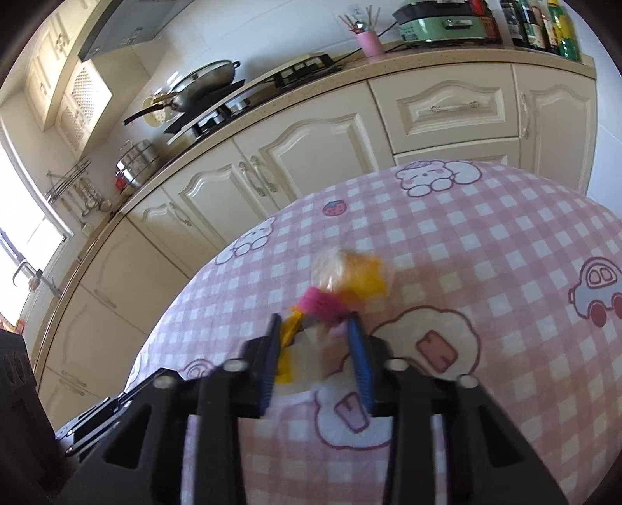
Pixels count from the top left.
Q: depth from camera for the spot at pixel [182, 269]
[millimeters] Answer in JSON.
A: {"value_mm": 1232}
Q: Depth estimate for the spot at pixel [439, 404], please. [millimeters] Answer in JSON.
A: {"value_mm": 64}
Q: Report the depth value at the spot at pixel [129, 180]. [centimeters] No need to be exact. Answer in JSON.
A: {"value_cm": 109}
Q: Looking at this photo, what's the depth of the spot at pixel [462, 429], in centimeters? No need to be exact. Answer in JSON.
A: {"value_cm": 5}
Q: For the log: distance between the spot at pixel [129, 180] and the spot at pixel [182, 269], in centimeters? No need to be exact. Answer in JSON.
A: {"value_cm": 68}
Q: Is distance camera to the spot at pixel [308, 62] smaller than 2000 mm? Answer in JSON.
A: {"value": true}
